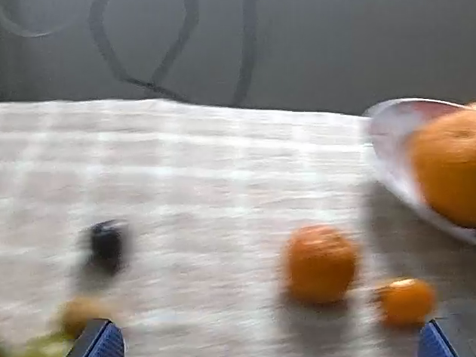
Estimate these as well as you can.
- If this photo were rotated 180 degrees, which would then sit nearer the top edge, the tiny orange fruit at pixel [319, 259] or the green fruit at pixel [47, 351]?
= the green fruit
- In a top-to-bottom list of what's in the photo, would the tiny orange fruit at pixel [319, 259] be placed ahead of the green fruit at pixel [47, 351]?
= yes
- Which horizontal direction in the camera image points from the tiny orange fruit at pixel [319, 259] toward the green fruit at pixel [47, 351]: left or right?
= left
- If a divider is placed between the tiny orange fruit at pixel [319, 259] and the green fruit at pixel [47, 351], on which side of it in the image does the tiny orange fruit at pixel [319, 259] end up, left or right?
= right
